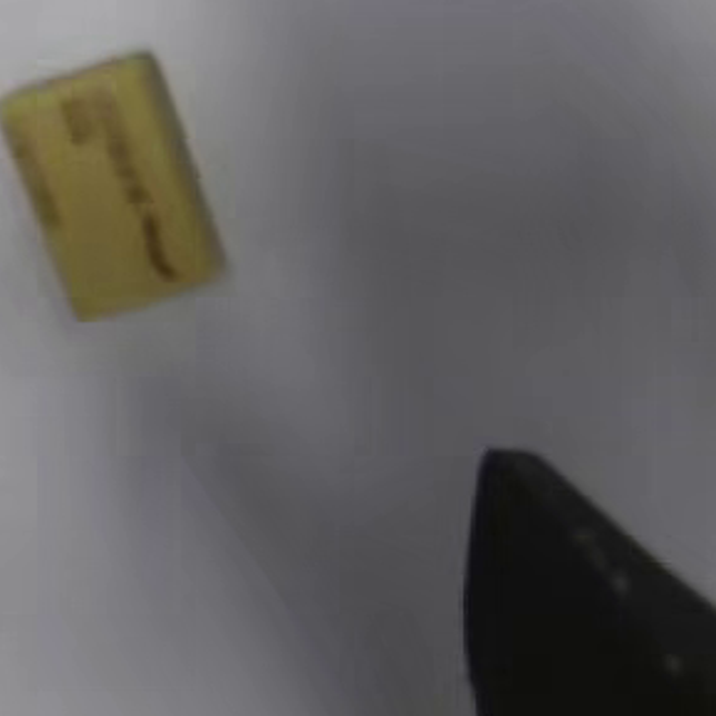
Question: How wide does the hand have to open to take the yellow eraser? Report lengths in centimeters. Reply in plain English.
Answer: Around 2.2 cm across.

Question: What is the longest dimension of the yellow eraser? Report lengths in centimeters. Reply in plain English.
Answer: That's around 3.3 cm.

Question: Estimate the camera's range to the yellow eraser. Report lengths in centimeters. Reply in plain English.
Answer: It's roughly 16.3 cm from the lens.

